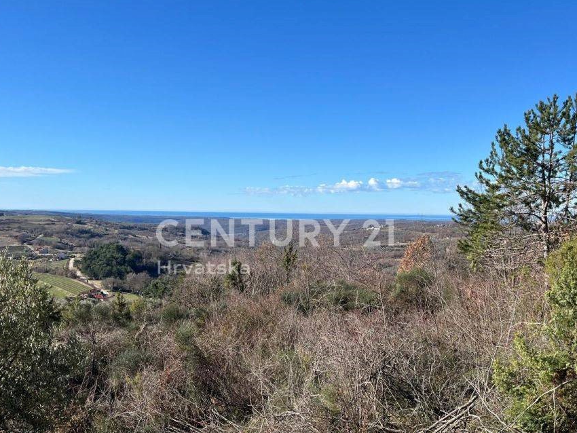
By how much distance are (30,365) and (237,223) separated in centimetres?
4434

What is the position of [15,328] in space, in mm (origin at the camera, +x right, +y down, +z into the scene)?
(-3648, 1510, 5055)

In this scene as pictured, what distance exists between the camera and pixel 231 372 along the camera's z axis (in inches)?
343

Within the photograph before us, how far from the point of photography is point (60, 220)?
62.9 meters

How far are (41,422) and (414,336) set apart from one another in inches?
248

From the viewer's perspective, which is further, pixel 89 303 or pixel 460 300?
pixel 89 303

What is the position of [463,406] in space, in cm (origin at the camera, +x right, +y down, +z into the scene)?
(236, 258, 520)

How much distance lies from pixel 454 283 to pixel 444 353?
568 centimetres

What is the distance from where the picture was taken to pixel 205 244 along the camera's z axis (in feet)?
139

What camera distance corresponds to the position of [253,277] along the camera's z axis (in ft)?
62.4

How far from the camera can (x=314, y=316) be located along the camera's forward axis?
11.3 m

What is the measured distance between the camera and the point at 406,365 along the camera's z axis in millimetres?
6513

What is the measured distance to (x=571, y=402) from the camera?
169 inches

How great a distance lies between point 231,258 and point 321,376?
16.7 meters

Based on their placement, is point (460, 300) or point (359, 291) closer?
point (460, 300)

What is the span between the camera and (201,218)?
5988 cm

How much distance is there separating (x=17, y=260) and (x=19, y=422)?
2.56 m

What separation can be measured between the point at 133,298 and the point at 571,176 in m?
23.0

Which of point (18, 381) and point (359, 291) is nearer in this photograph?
point (18, 381)

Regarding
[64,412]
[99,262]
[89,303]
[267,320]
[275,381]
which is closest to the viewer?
[64,412]

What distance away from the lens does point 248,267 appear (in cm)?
2008

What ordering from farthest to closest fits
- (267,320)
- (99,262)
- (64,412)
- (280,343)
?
(99,262), (267,320), (280,343), (64,412)

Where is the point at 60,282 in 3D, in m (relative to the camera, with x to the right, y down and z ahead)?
(-15.39, 4.54, 25.90)
